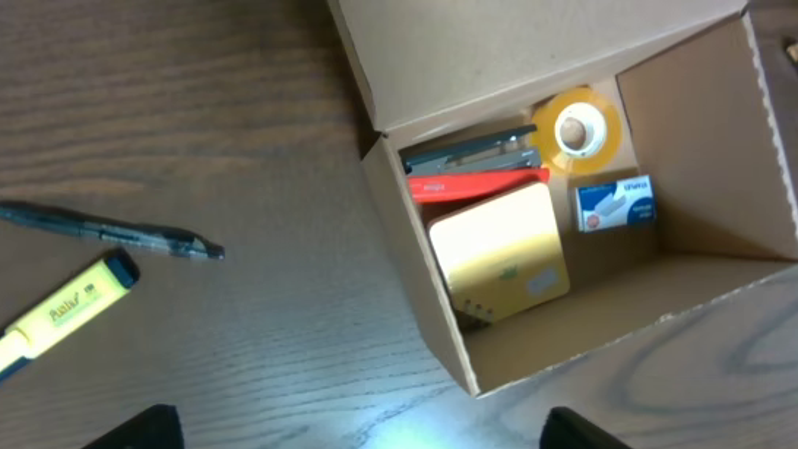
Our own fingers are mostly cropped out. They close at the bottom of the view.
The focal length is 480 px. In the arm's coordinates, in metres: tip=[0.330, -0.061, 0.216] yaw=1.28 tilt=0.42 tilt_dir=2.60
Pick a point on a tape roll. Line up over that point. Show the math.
Tape roll: pixel (579, 125)
Spot straight below the gripper: (317, 295)
Offset right in the picture ≈ 0.172 m
Offset up in the picture ≈ 0.115 m
Picture right, in the arm's axes = (cos(yaw), sin(yaw)) = (cos(1.28), sin(1.28)) = (0.287, 0.958)
Picture up, in the arm's axes = (-sin(yaw), cos(yaw)) = (-0.958, 0.287)
Move = offset right × picture right + offset up × picture up = 0.172 × (0.287, 0.958) + 0.115 × (-0.958, 0.287) = (-0.061, 0.198) m
Goal = tip + move = (0.330, -0.061) + (-0.061, 0.198) = (0.269, 0.137) m
Length of the move = √((-0.061)² + 0.198²) = 0.207 m
Lined up before the move (within 0.02 m)? 0.207 ≥ 0.02, so no
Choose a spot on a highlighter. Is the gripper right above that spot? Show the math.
Highlighter: pixel (101, 284)
Spot straight below the gripper: (317, 295)
Offset right in the picture ≈ -0.133 m
Offset up in the picture ≈ 0.008 m
Picture right, in the arm's axes = (cos(yaw), sin(yaw)) = (cos(1.28), sin(1.28)) = (0.287, 0.958)
Picture up, in the arm's axes = (-sin(yaw), cos(yaw)) = (-0.958, 0.287)
Move = offset right × picture right + offset up × picture up = -0.133 × (0.287, 0.958) + 0.008 × (-0.958, 0.287) = (-0.046, -0.125) m
Goal = tip + move = (0.330, -0.061) + (-0.046, -0.125) = (0.284, -0.186) m
Length of the move = √((-0.046)² + (-0.125)²) = 0.133 m
Lined up (within 0.02 m)? 0.133 ≥ 0.02, so no
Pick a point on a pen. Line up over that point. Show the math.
Pen: pixel (170, 240)
Spot straight below the gripper: (317, 295)
Offset right in the picture ≈ -0.093 m
Offset up in the picture ≈ 0.036 m
Picture right, in the arm's axes = (cos(yaw), sin(yaw)) = (cos(1.28), sin(1.28)) = (0.287, 0.958)
Picture up, in the arm's axes = (-sin(yaw), cos(yaw)) = (-0.958, 0.287)
Move = offset right × picture right + offset up × picture up = -0.093 × (0.287, 0.958) + 0.036 × (-0.958, 0.287) = (-0.061, -0.079) m
Goal = tip + move = (0.330, -0.061) + (-0.061, -0.079) = (0.269, -0.140) m
Length of the move = √((-0.061)² + (-0.079)²) = 0.100 m
Lined up before the move (within 0.02 m)? 0.100 ≥ 0.02, so no
